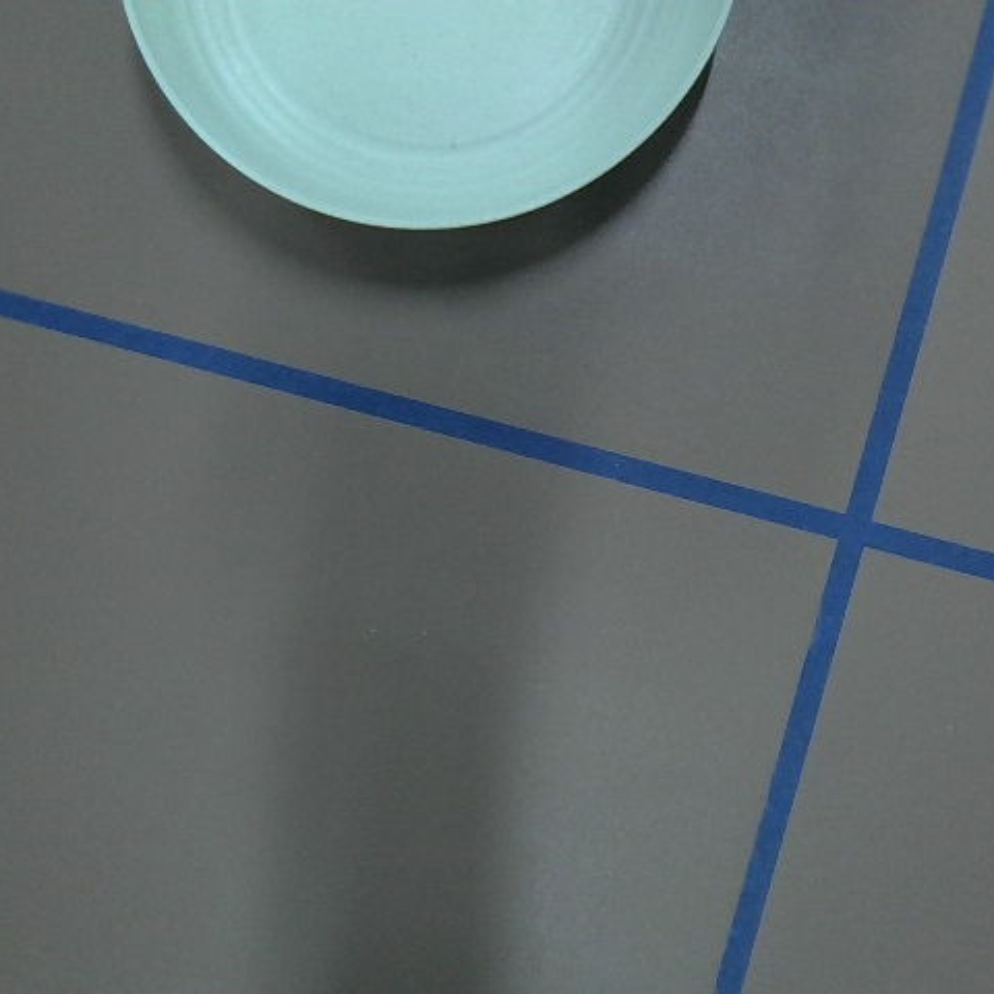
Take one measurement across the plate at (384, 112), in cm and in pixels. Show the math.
True size: about 17.5 cm
Edge pixels: (179, 113), (669, 113)
Size in the image = 669 - 179 = 490 px
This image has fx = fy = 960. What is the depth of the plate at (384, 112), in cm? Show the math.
Distance = focal length * true size / size in the image = 960 * 17.5 / 490 = 34.3 cm
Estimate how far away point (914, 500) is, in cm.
36.5
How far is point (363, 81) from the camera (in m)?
0.363
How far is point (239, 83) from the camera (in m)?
0.356
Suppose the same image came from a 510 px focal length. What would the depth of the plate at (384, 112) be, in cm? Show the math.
Distance = focal length * true size / size in the image = 510 * 17.5 / 490 = 18.2 cm
